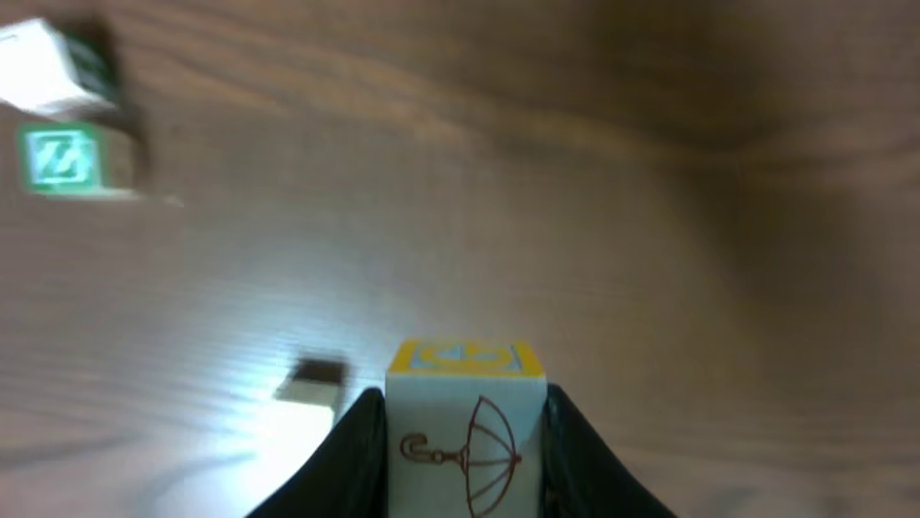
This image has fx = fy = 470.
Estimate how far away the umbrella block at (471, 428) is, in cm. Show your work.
Physical span ~ 2.7 cm
Edges: (387, 428), (539, 428)
Span in the image = 539 - 387 = 152 px
Depth = focal length * physical span / span in the image = 470 * 2.7 / 152 = 8.3 cm
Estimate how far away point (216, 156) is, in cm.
23.8
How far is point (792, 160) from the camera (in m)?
0.263
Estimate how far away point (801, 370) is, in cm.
27.4
